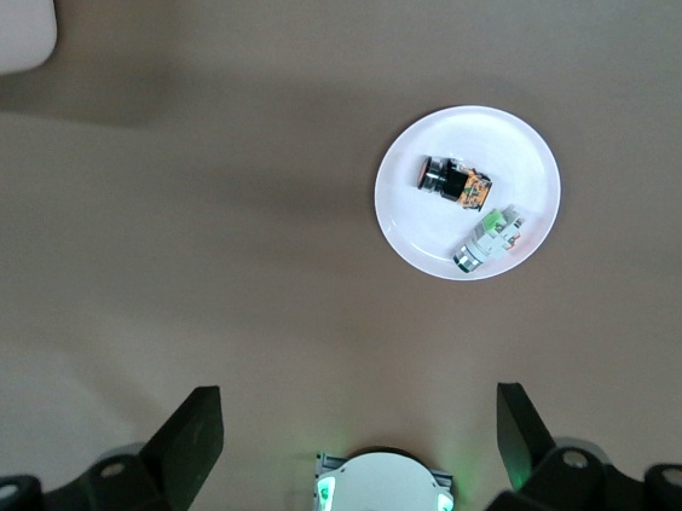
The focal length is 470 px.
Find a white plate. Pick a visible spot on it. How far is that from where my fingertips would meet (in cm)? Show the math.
Where the fingertips would meet: pixel (358, 393), depth ≈ 16.4 cm
White plate: pixel (426, 226), depth ≈ 49.7 cm
Ahead = object depth − fingertip depth = 49.7 − 16.4 = 33.3 cm
Right of the fingertips ≈ 4.9 cm
Down from the fingertips ≈ -5.6 cm
Straight-line distance = √(ahead² + right² + down²) = √(33.3² + 4.9² + (-5.6)²) = 34.1 cm
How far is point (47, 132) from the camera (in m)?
0.49
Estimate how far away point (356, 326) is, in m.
0.56
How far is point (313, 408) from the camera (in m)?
0.61
